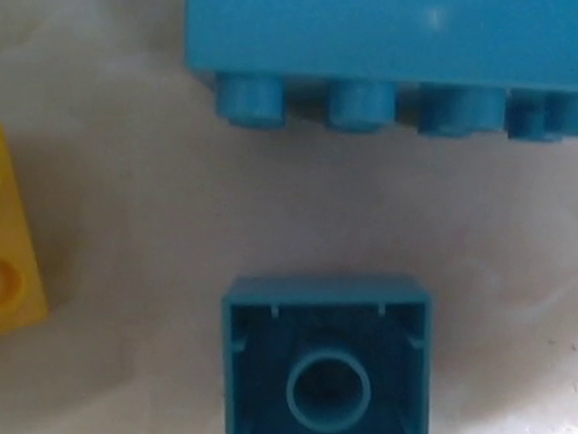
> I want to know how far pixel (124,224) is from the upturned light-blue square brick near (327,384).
It's about 46mm.
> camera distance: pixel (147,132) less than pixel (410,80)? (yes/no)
No
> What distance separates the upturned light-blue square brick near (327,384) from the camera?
100mm from the camera.
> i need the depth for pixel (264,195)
112mm from the camera.
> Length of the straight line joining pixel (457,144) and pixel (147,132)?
56mm
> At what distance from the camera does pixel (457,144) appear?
110mm, roughly.
